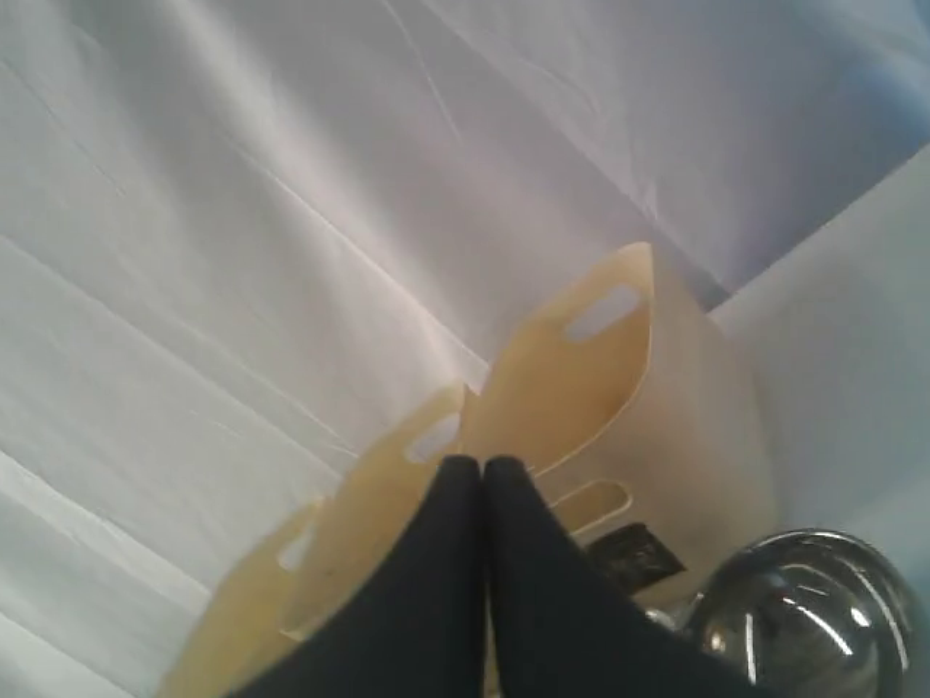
Q: Estimate how much forward motion is left before the fingertips draw even with the square bin at x=683, y=438. Measure in centimetres. Round it. Leave out the unit.
A: 24
Q: Sideways adjustment for the square bin at x=683, y=438 (centimetres)? Round it. Leave out the unit. Count right as positive.
A: 12
